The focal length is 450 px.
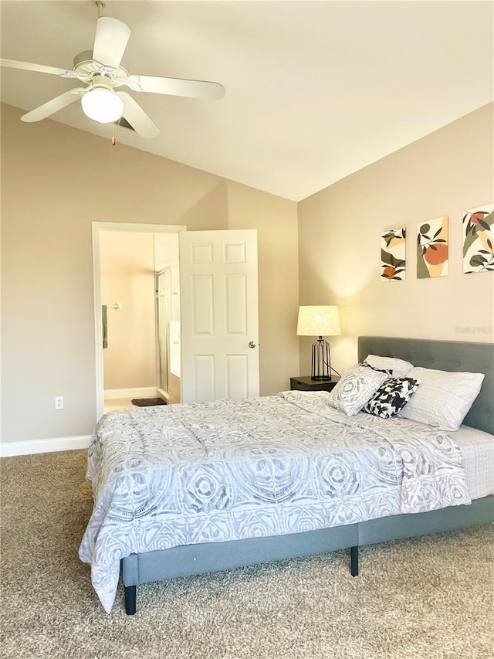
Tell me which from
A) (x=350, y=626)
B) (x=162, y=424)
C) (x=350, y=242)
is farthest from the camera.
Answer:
(x=350, y=242)

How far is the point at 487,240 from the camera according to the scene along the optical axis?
105 inches

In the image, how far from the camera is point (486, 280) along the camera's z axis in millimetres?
2697

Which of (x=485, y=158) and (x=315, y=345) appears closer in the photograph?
(x=485, y=158)

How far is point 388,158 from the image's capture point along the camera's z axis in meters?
3.50

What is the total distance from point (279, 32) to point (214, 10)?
0.36 meters

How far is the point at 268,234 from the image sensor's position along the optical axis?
4957mm

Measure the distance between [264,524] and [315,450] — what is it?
0.43 metres

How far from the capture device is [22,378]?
4.19 metres

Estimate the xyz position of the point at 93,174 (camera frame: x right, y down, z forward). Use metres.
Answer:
(-1.51, -1.52, 4.39)

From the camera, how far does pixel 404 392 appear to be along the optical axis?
2.77 meters

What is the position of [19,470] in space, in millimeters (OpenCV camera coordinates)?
(-1902, 1175, 3730)

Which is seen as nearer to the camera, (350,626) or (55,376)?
(350,626)

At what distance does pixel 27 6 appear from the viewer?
8.59ft

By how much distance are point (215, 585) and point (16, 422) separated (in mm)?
2879

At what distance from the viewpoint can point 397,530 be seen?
227cm

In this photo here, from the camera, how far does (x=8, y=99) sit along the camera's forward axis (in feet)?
13.2

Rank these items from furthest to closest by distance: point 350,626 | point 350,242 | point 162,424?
point 350,242 → point 162,424 → point 350,626

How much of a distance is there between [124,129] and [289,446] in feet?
10.8

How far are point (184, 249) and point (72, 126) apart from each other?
5.15 feet

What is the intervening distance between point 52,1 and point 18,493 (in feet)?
10.4

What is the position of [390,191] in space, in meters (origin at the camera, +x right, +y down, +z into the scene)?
(1.13, -1.08, 3.50)
